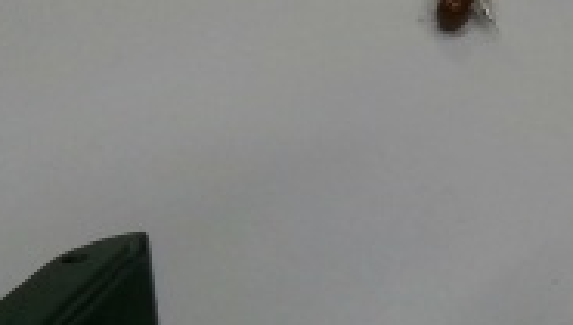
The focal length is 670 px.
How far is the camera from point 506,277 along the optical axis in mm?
149

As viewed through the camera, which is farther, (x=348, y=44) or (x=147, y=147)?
(x=348, y=44)

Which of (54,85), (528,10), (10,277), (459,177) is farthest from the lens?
(528,10)

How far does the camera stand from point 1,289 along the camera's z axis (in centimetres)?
14.7

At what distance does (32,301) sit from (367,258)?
0.09 meters

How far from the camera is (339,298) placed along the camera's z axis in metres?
0.14

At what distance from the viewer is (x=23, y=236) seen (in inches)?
6.22

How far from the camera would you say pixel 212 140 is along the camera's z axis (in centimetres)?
17.9

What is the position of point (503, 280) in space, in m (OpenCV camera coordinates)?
(0.050, 0.027, 0.148)

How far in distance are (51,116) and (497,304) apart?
4.79 inches

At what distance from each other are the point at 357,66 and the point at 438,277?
7.6 cm

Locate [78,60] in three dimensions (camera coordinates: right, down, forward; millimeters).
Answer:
(-56, -28, 200)

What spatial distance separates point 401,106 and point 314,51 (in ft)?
0.11

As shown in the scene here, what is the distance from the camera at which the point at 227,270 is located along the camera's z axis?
151 millimetres

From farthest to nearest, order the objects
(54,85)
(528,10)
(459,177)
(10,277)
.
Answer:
1. (528,10)
2. (54,85)
3. (459,177)
4. (10,277)

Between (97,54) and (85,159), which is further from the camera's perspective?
(97,54)

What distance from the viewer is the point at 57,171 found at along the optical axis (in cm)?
17.1

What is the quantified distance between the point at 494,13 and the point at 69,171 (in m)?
0.14

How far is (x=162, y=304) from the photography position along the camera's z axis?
0.14 meters

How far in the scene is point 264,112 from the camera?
0.611 ft

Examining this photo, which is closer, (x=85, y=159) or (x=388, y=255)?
(x=388, y=255)

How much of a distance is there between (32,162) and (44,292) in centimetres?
10.2

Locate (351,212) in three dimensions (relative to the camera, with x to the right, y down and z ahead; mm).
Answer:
(16, 12, 163)
